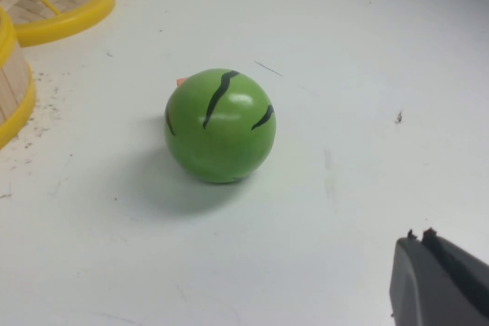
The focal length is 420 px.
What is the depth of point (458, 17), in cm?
51.1
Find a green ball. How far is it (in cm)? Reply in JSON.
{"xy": [220, 111], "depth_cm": 25.2}
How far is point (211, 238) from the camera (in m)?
0.265
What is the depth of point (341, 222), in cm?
27.7
